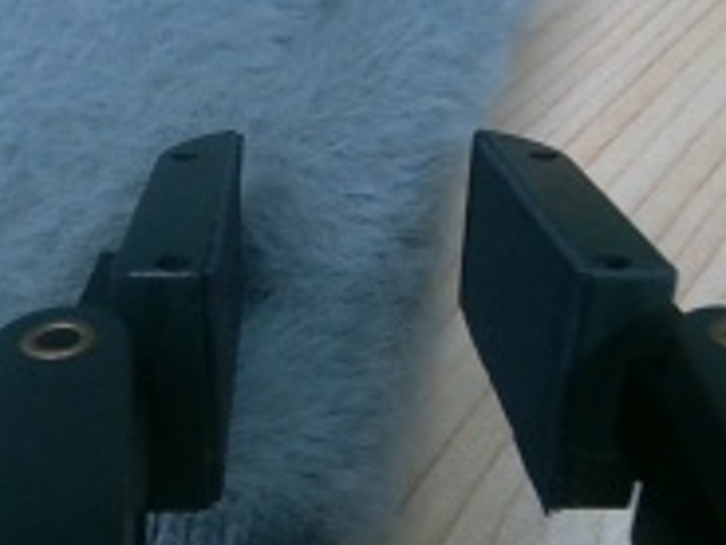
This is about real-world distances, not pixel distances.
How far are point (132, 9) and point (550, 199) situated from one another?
0.080 metres

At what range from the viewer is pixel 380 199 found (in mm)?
117

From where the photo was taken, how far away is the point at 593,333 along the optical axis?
7.9cm

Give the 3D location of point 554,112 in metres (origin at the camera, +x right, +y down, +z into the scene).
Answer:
(0.031, -0.026, 0.140)

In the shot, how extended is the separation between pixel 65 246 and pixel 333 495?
0.162 ft

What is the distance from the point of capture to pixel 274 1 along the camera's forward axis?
0.137 meters

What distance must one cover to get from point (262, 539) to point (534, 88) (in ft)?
0.271

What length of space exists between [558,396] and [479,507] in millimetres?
43

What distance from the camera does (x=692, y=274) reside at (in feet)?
0.437

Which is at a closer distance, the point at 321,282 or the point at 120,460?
the point at 120,460

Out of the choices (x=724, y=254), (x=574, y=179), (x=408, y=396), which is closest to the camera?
(x=574, y=179)

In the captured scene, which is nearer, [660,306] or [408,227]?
[660,306]

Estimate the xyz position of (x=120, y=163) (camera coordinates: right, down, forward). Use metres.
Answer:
(-0.036, -0.016, 0.122)

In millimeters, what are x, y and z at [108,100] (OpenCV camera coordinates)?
(-39, -26, 127)

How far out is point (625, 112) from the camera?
14.1 cm

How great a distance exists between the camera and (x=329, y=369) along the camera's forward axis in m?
0.108

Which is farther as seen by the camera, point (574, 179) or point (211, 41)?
point (211, 41)

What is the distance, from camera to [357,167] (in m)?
0.119

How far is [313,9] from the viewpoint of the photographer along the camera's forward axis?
138mm

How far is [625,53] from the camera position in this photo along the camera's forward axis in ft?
0.475

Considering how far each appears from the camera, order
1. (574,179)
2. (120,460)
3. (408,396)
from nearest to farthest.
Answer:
(120,460) < (574,179) < (408,396)
